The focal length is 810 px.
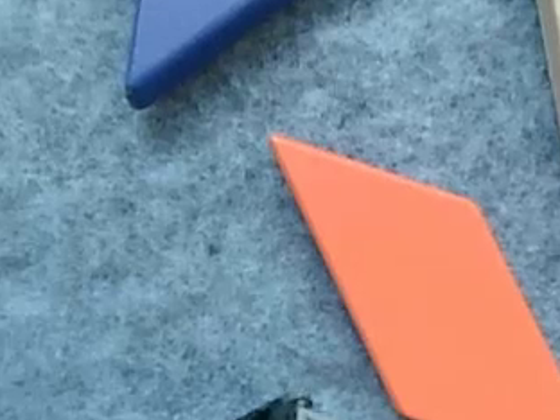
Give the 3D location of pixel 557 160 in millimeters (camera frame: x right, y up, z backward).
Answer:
(45, 8, -131)

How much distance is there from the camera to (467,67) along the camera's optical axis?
0.135 meters

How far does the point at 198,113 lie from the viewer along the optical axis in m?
0.139

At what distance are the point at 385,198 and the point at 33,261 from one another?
0.195 ft

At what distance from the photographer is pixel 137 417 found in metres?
0.133

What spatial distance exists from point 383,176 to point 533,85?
31 mm

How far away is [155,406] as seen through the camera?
133 mm

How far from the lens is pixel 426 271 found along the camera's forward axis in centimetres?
12.1

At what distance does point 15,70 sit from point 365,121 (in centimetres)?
5.9

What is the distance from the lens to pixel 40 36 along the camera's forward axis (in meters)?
0.143

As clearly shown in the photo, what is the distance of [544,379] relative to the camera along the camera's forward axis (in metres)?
0.117

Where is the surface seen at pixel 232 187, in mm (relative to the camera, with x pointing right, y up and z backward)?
(-8, 4, -136)

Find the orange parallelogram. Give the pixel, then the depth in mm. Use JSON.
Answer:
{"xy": [440, 309], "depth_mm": 120}

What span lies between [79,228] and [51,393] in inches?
1.09

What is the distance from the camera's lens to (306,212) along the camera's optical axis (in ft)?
0.410
